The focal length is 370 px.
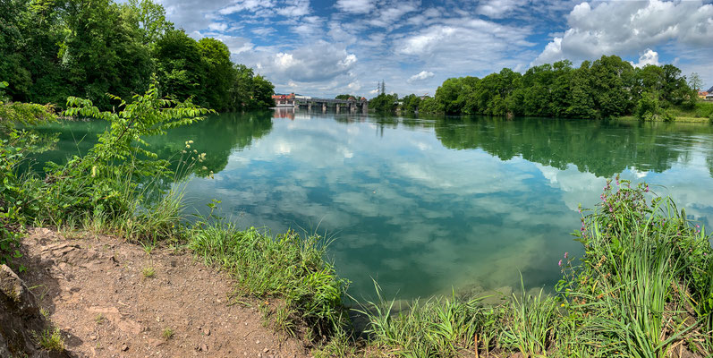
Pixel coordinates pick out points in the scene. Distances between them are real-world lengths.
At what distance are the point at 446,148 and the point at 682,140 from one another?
20912mm

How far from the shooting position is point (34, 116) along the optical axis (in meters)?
7.55

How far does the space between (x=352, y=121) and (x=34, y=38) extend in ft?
118

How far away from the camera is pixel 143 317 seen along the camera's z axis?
3.27 metres

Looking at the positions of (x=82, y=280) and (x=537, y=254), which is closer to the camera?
(x=82, y=280)

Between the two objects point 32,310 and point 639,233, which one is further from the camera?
point 639,233

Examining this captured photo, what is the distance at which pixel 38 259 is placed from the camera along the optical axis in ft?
11.3

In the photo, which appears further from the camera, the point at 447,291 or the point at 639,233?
the point at 447,291

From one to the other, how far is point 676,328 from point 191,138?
2478 cm

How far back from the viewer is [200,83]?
5081 cm

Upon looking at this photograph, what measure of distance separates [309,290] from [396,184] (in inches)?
342

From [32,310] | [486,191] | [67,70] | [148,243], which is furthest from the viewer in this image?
[67,70]

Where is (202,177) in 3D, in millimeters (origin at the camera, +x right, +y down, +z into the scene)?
(-5124, -45, 12344)

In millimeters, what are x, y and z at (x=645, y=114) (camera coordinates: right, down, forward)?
(48329, -10848, 62000)

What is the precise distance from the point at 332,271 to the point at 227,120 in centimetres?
4247

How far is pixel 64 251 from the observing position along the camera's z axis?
3691mm

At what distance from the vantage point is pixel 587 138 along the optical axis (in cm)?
3103

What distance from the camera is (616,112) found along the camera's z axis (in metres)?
68.3

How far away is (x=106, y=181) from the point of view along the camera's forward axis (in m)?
5.02

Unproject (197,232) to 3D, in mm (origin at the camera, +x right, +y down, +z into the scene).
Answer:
(-2332, 780, 5430)

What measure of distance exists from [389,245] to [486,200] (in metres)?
4.79

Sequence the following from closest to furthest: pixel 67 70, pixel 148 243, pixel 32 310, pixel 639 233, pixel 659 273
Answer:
pixel 32 310 < pixel 659 273 < pixel 639 233 < pixel 148 243 < pixel 67 70

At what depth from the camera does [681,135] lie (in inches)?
1329
